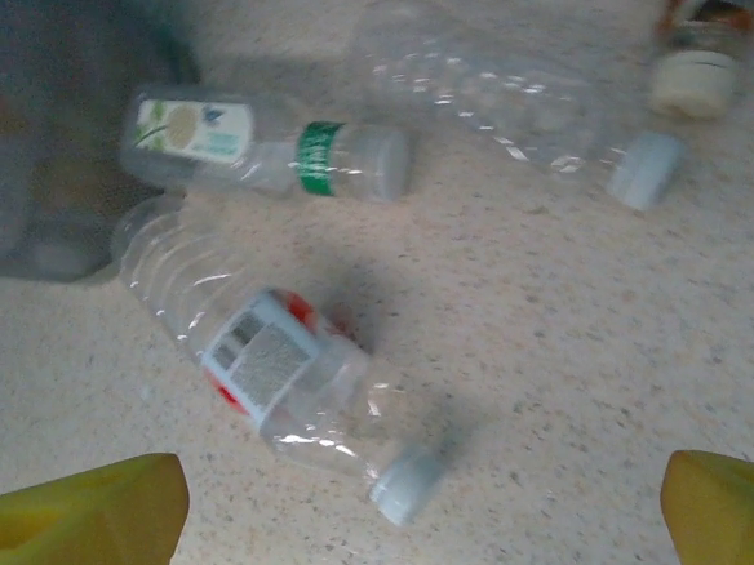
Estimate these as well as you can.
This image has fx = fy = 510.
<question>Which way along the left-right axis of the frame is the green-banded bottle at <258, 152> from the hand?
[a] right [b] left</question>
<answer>[b]</answer>
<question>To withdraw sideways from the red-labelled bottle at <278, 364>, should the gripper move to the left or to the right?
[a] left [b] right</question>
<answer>[b]</answer>
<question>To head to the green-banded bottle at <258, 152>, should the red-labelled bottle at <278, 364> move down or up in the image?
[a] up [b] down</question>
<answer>[a]</answer>
